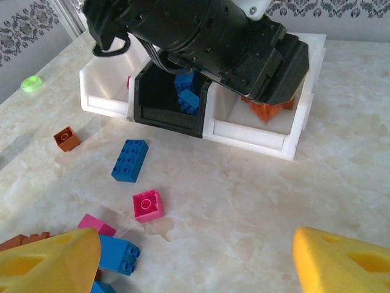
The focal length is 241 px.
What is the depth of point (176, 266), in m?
0.268
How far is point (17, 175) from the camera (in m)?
0.406
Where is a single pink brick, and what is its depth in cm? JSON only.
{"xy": [148, 205], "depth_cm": 30.4}
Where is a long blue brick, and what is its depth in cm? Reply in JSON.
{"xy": [129, 159], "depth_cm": 34.6}
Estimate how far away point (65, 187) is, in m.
0.367
